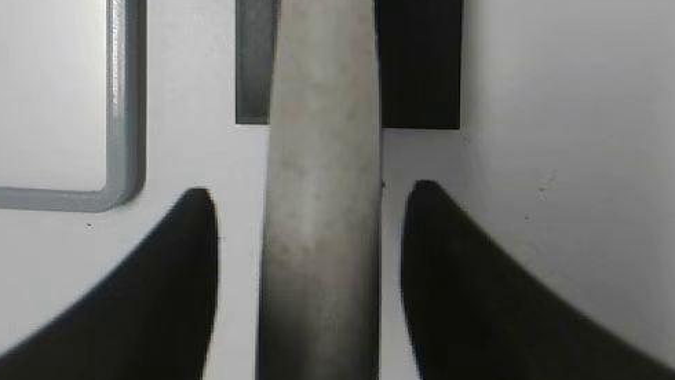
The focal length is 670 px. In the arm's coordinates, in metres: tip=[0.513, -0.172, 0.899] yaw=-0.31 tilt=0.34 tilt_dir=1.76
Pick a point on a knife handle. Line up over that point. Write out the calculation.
Knife handle: pixel (323, 139)
Where the gripper would land: (311, 240)
Offset right in the picture ≈ 0.004 m
Offset up in the picture ≈ 0.022 m
Picture right, in the arm's axes = (cos(yaw), sin(yaw)) = (cos(-0.31), sin(-0.31)) = (0.952, -0.305)
Picture up, in the arm's axes = (-sin(yaw), cos(yaw)) = (0.305, 0.952)
Move = offset right × picture right + offset up × picture up = 0.004 × (0.952, -0.305) + 0.022 × (0.305, 0.952) = (0.011, 0.020) m
Target = tip + move = (0.513, -0.172) + (0.011, 0.020) = (0.524, -0.152) m
Length of the move = √(0.011² + 0.020²) = 0.023 m
Lined up already (within 0.02 m)? 0.023 ≥ 0.02, so no
